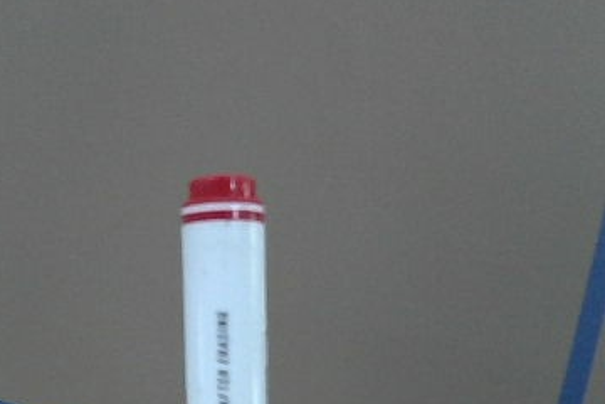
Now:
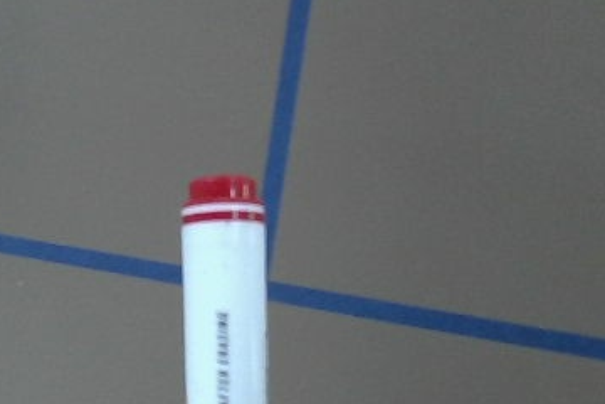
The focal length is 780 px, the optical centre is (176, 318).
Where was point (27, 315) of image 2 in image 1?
out of view
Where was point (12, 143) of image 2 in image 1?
out of view
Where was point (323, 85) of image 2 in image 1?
out of view
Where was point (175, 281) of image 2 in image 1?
out of view
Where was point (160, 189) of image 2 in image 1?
out of view
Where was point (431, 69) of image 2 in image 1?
out of view
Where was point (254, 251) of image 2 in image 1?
moved
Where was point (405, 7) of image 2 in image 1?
out of view
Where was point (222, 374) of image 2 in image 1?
moved
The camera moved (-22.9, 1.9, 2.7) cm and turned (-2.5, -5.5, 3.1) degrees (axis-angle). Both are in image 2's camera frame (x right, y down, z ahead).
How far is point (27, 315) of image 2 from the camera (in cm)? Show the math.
Same point in image 1: out of view, so can't triangulate
Estimated depth ≈ 41.4 cm
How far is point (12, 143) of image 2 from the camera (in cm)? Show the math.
Same point in image 1: out of view, so can't triangulate
Estimated depth ≈ 40.8 cm
